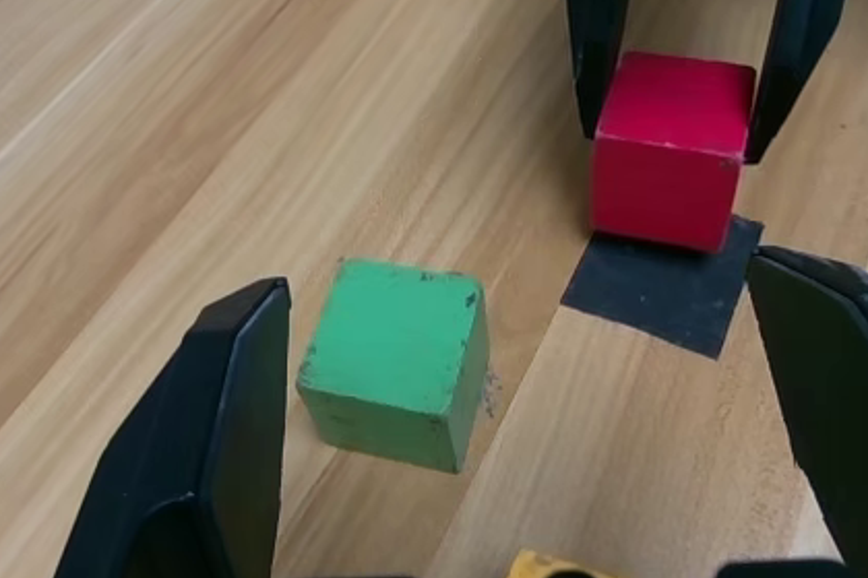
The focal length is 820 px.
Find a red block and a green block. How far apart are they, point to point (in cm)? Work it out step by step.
Red block: pixel (670, 151), depth ≈ 22.7 cm
Green block: pixel (391, 356), depth ≈ 20.6 cm
Difference across the image ≈ 9.4 cm
Depth difference = 22.7 - 20.6 = 2.1 cm
Total distance = √(difference across the image² + depth difference²) = √(9.4² + 2.1²) = 9.6 cm
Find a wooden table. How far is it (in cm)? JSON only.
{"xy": [69, 25], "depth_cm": 36.2}
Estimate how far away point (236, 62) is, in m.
0.338
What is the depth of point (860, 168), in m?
0.273
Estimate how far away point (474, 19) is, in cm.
33.7
